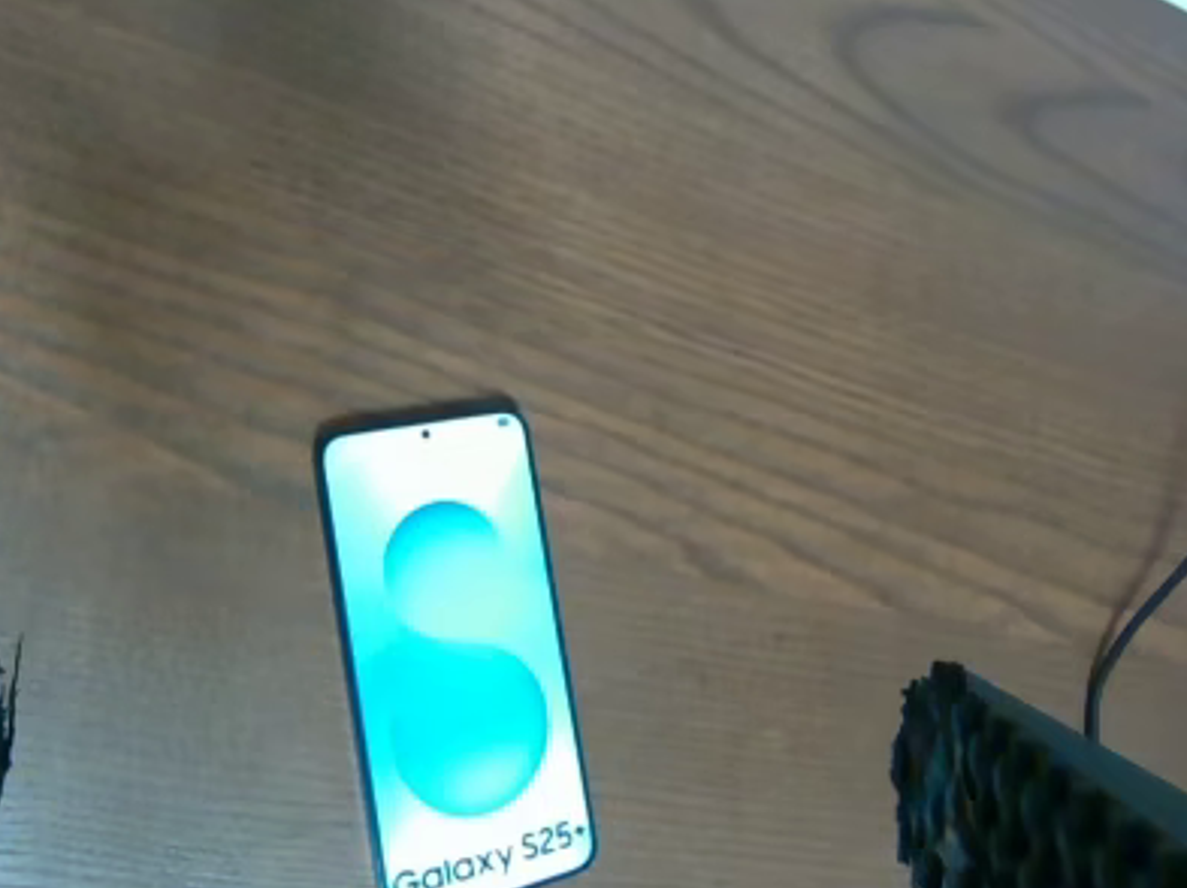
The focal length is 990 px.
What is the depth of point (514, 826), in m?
0.319
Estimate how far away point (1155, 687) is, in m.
0.448
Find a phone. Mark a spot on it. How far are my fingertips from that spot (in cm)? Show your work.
Where the fingertips would meet: at (441, 726), depth ≈ 9.5 cm
Phone: at (427, 478), depth ≈ 32.6 cm
Forward = object depth - fingertip depth = 32.6 - 9.5 = 23.1 cm
Right of the fingertips ≈ -0.7 cm
Down from the fingertips ≈ -0.1 cm
Distance = √(forward² + right² + down²) = √(23.1² + (-0.7)² + (-0.1)²) = 23.1 cm
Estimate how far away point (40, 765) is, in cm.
28.1
